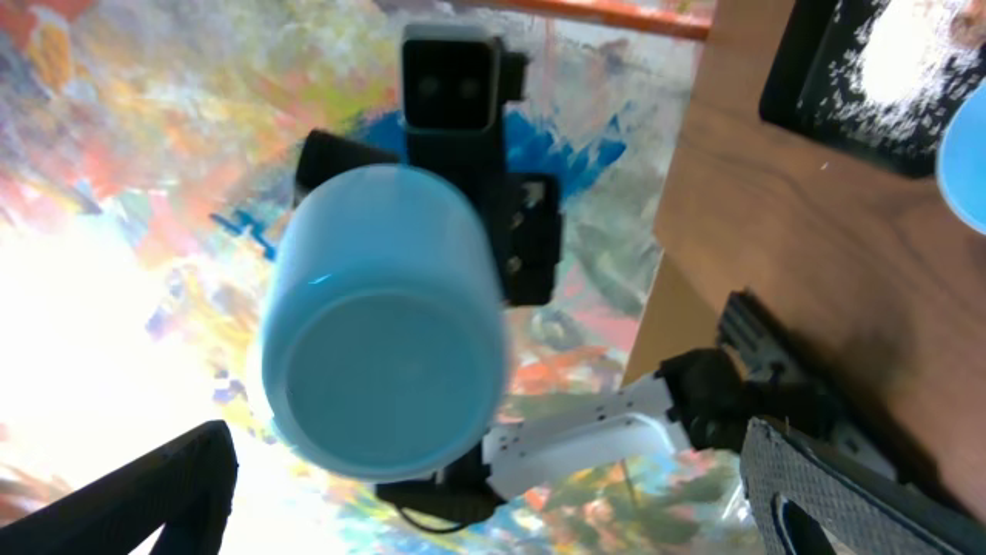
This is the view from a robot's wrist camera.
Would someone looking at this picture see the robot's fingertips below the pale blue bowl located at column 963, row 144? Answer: Yes.
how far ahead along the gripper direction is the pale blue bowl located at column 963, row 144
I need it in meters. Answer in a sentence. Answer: Along the tool axis, the pale blue bowl located at column 963, row 144 sits beyond the tool tip by 0.256 m.
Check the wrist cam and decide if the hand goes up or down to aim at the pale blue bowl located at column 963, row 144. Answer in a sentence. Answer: Per the wrist feed, pointing the jaws at the pale blue bowl located at column 963, row 144 needs a move up.
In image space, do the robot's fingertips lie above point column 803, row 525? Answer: Yes.
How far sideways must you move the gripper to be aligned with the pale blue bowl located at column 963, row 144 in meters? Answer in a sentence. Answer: Compared with the fingertips, the pale blue bowl located at column 963, row 144 sits off to the side by 0.305 m right.
